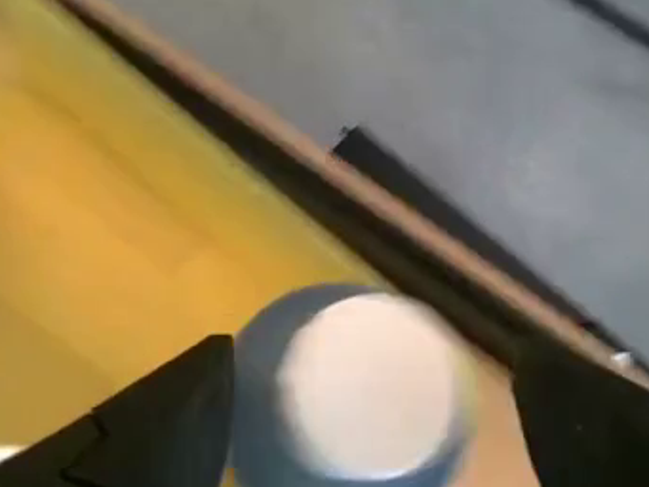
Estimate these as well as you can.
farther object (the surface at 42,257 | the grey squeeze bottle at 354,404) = the surface at 42,257
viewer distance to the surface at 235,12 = 134.7 centimetres
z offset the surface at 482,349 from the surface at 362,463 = 17.2 centimetres
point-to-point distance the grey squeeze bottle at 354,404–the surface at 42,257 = 19.9 centimetres
